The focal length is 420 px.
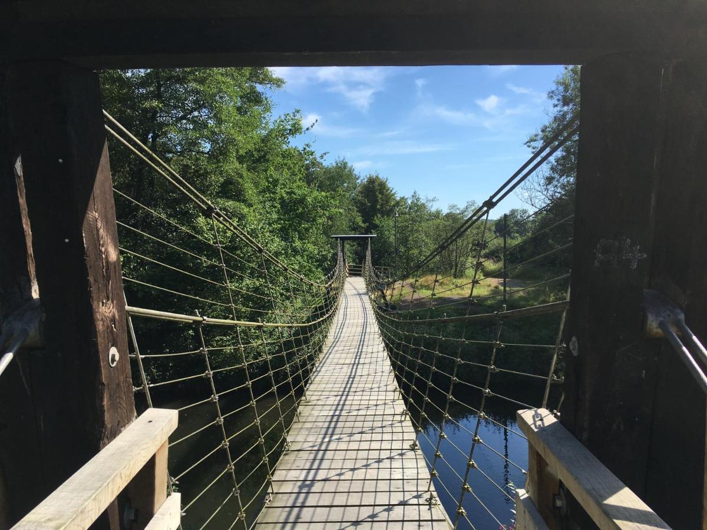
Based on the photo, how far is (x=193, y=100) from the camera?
26.8 ft

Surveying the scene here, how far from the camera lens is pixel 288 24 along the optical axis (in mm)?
797

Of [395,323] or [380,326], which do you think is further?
[395,323]

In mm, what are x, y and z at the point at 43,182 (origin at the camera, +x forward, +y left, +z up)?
(790, 588, 157)

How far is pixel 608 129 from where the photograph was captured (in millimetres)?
764

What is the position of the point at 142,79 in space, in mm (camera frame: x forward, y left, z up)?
(7648, 3873, 3409)

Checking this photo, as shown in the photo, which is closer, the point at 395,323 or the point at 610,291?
the point at 610,291

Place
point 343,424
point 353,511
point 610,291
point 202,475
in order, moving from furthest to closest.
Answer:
point 202,475 → point 343,424 → point 353,511 → point 610,291

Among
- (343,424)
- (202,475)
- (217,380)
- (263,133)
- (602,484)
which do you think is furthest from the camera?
(263,133)

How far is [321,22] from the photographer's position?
796 mm

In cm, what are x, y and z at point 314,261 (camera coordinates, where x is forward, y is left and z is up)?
(1305, 121, 10)

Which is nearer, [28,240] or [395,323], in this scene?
[28,240]

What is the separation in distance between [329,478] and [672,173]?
1.96 metres

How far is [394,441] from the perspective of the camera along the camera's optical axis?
249 centimetres

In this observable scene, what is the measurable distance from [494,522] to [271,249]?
6463 mm

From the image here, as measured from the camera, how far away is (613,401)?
0.79 meters

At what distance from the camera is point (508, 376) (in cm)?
1108

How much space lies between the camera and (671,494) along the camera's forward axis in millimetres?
789

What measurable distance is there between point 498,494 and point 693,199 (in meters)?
7.71

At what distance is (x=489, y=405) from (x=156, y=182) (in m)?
9.03

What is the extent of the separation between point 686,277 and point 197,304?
8.41 m

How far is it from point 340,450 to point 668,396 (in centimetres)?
193

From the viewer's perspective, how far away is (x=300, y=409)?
10.1 feet
